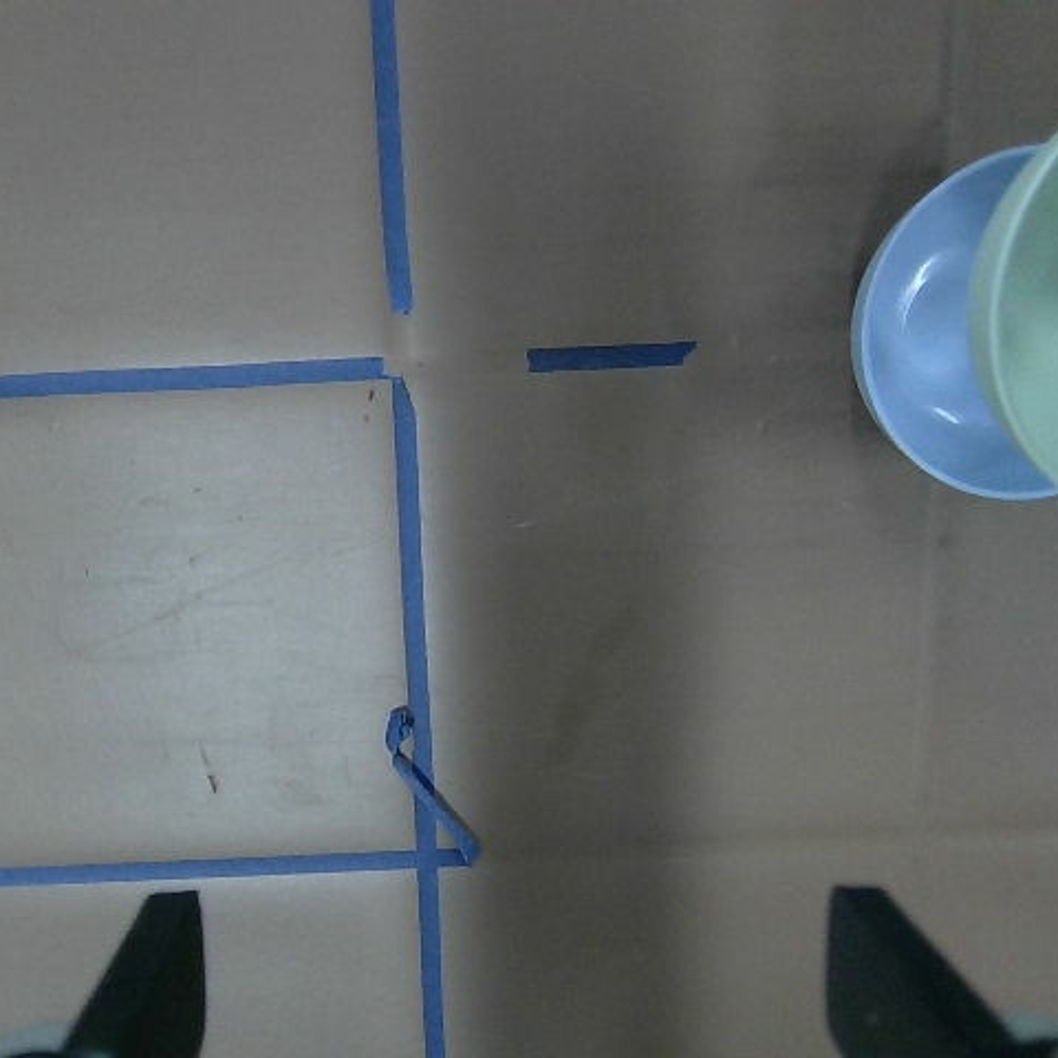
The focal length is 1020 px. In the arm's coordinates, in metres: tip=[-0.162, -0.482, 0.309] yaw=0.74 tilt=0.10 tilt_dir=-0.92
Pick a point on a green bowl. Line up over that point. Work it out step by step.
Green bowl: pixel (1056, 281)
Spot straight below the gripper: (475, 521)
Gap right in the image ≈ 0.212 m
Gap up in the image ≈ 0.102 m
Image right, in the arm's axes = (cos(yaw), sin(yaw)) = (cos(0.74), sin(0.74)) = (0.738, 0.674)
Image up, in the arm's axes = (-sin(yaw), cos(yaw)) = (-0.674, 0.738)
Move = gap right × image right + gap up × image up = 0.212 × (0.738, 0.674) + 0.102 × (-0.674, 0.738) = (0.088, 0.218) m
Target = tip + move = (-0.162, -0.482) + (0.088, 0.218) = (-0.074, -0.264) m
Distance to move = √(0.088² + 0.218²) = 0.235 m
Lined up already (within 0.02 m)? 0.235 ≥ 0.02, so no
